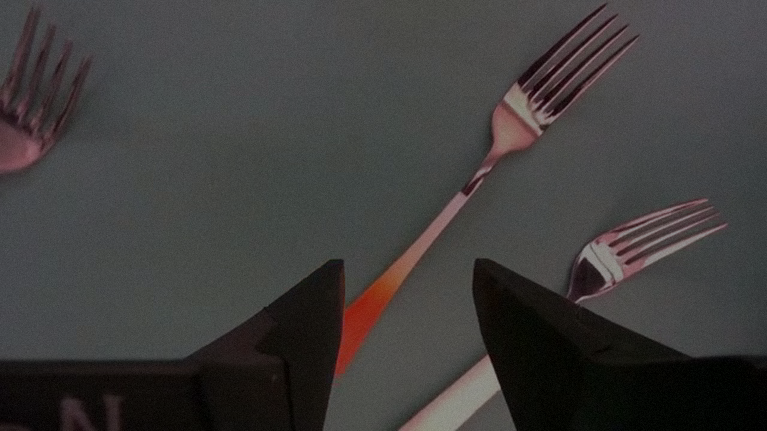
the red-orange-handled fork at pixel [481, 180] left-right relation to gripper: Right
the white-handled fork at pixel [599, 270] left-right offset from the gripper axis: Right 8.5 cm
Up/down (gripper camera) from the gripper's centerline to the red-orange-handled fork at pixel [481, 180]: Up
